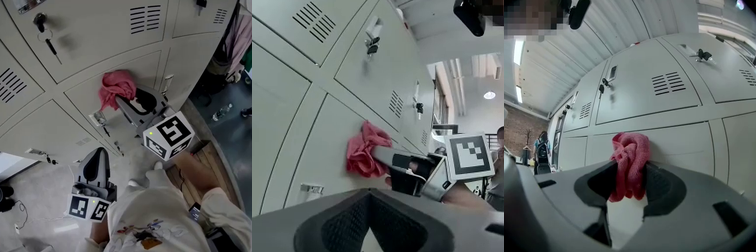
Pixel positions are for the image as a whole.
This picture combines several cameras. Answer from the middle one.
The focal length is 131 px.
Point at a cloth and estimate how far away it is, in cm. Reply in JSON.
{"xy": [366, 151], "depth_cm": 24.0}
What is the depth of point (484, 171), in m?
0.135
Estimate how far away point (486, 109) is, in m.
3.952
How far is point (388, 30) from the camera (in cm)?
36.2
